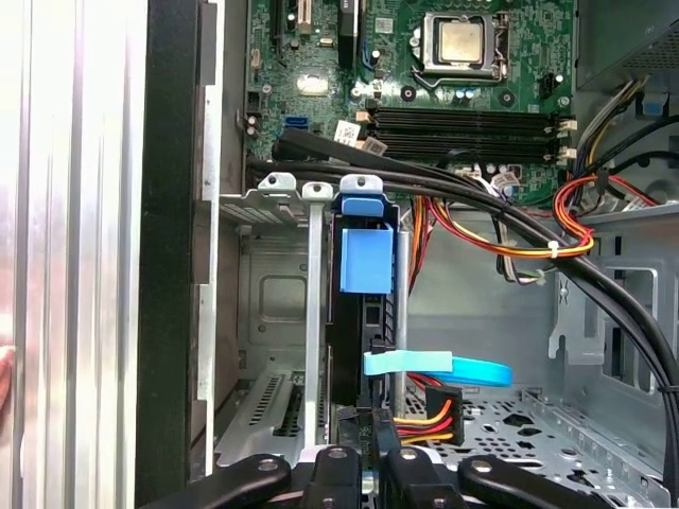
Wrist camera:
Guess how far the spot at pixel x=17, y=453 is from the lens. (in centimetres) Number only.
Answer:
32.3
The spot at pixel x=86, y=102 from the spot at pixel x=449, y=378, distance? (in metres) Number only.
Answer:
0.335
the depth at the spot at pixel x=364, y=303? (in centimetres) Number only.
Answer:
17.6
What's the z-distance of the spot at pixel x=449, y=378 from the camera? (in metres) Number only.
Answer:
0.167
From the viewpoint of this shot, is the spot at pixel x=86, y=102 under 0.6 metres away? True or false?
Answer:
True
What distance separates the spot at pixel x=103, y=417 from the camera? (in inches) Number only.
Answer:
12.8
